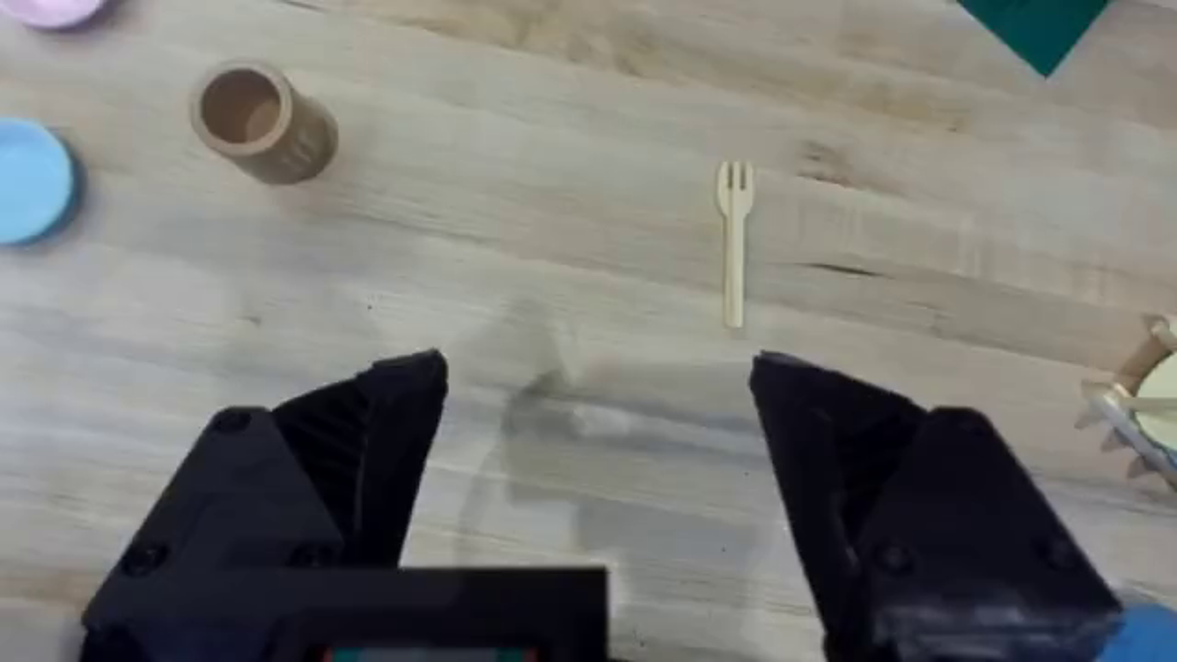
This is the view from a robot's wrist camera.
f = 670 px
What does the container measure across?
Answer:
Somewhere near 5.6 cm.
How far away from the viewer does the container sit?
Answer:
Somewhere near 41.6 cm.
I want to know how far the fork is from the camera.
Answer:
44.9 cm, roughly.
